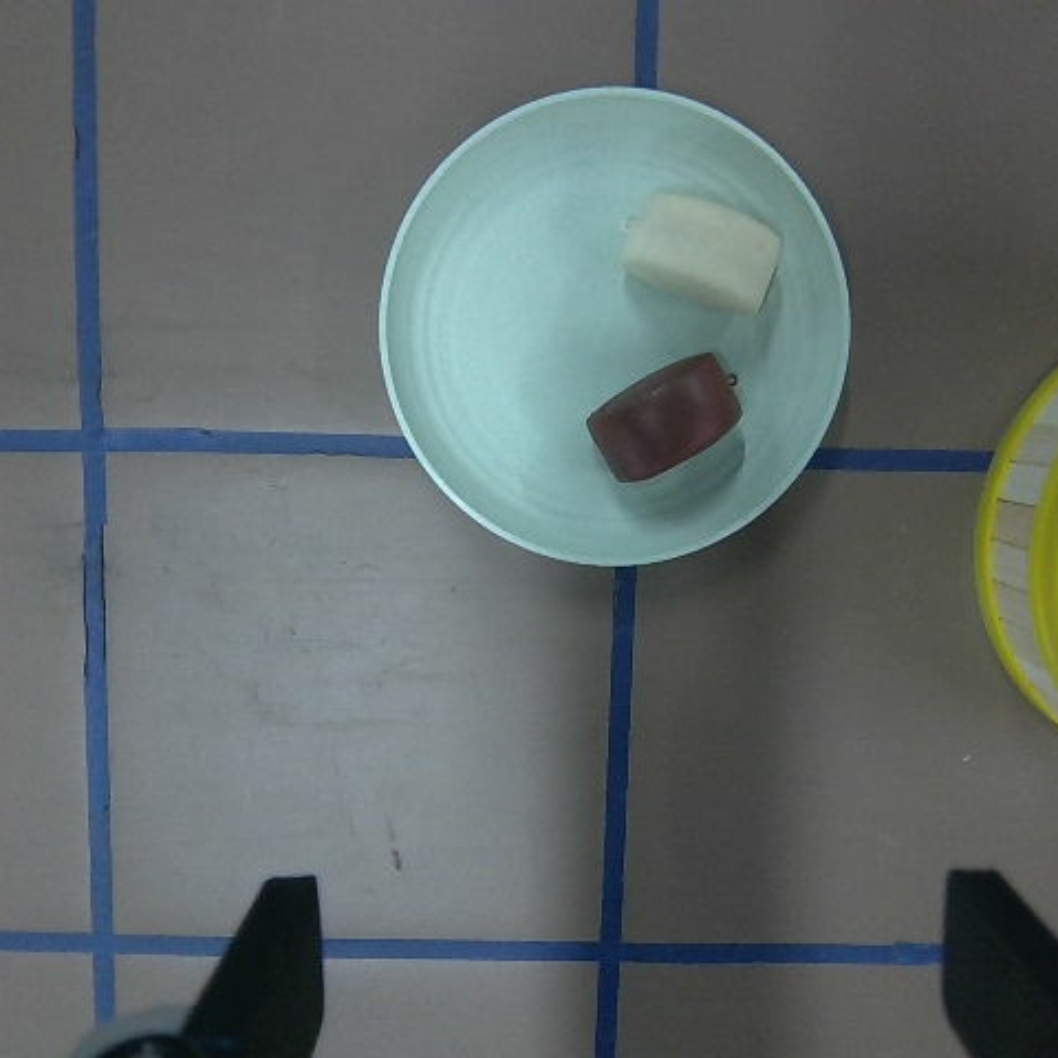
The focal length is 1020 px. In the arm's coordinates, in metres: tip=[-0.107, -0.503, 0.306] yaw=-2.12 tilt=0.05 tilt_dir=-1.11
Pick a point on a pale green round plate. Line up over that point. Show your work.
Pale green round plate: pixel (519, 325)
Spot straight below the gripper: (559, 612)
Error right in the picture ≈ -0.015 m
Error up in the picture ≈ 0.130 m
Picture right, in the arm's axes = (cos(yaw), sin(yaw)) = (cos(-2.12), sin(-2.12)) = (-0.522, -0.853)
Picture up, in the arm's axes = (-sin(yaw), cos(yaw)) = (0.853, -0.522)
Move = error right × picture right + error up × picture up = -0.015 × (-0.522, -0.853) + 0.130 × (0.853, -0.522) = (0.119, -0.055) m
New position = tip + move = (-0.107, -0.503) + (0.119, -0.055) = (0.012, -0.558) m
Distance to move = √(0.119² + (-0.055)²) = 0.131 m
Lined up before the move (within 0.02 m)? 0.131 ≥ 0.02, so no
